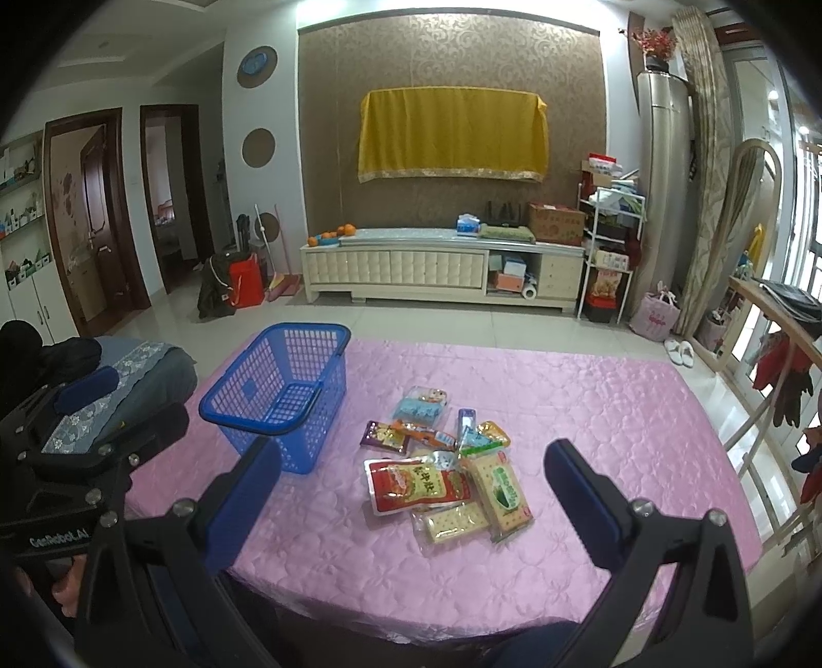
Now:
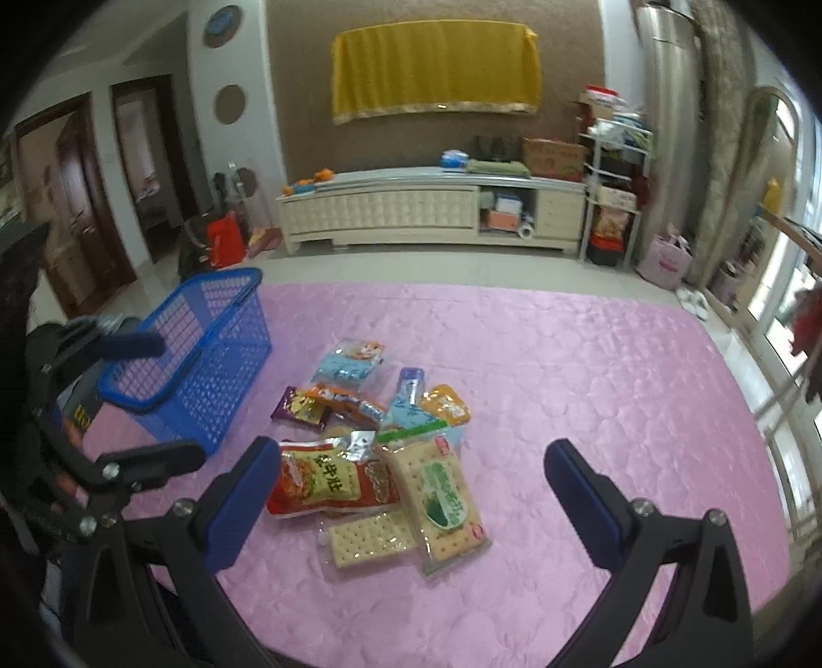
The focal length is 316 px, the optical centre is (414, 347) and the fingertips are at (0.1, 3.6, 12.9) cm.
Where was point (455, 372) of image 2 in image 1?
[496, 413]
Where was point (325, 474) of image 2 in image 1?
[422, 479]
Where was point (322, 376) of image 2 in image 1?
[403, 413]
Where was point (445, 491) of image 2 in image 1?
[506, 485]
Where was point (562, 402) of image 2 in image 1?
[571, 432]
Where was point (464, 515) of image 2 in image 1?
[518, 501]
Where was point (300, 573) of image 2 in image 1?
[402, 555]
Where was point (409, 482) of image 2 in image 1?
[484, 479]
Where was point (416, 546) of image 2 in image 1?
[488, 525]
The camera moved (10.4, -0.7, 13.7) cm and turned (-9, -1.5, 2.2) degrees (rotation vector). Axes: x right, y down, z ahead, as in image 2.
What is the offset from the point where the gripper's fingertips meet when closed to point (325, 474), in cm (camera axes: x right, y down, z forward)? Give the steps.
Same point in image 1: (422, 479)
Lens distortion: too large to triangulate
Estimated depth ≈ 25.9 cm
Right of the camera ≈ -7.9 cm
Down from the camera ≈ 11.3 cm
From the fingertips = (right, down, depth) - fingertips = (-7.9, 11.3, 25.9) - (0.1, 3.6, 12.9) = (-8.0, 7.7, 13.0) cm
Is that point where the fingertips would close? no
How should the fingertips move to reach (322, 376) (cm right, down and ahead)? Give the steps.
Same point in image 1: (403, 413)
Lens distortion: small
Corrected for the turn = (403, 413) rotated by (9, 1.5, -2.2) degrees = (413, 363)
Disparity in x = 413 - 322 = 91 px
Pixels from centre = 413 - 414 = -1 px
Depth = (focal length × move right - pixels from centre × move ahead) / disparity = (316 × 10.4 - (-1) × 13.7) / 91 = (3286.4 - (-13.7)) / 91 = 3300.1 / 91 = 36.3 cm
Right of the camera ≈ -10.8 cm
Down from the camera ≈ 3.4 cm
From the fingertips = (right, down, depth) - fingertips = (-10.8, 3.4, 36.3) - (0.1, 3.6, 12.9) = (-10.9, -0.2, 23.4) cm
Is that point where the fingertips would close? no
